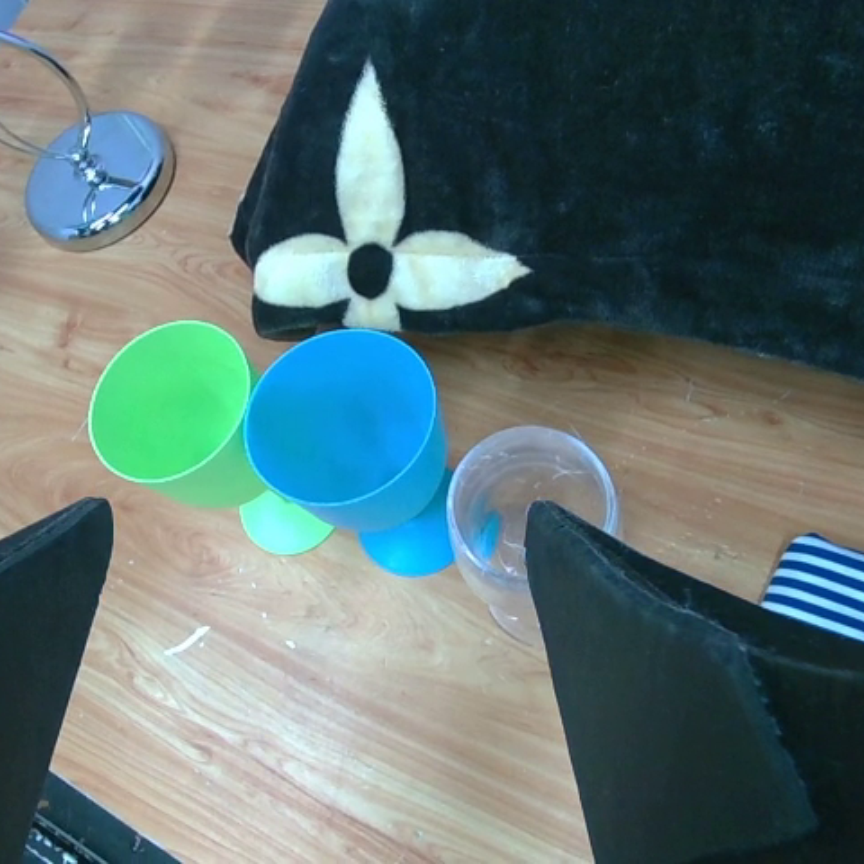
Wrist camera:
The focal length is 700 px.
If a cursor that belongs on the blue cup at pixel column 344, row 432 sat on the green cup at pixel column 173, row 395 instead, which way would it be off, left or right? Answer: Left.
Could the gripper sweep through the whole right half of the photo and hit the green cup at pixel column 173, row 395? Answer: No.
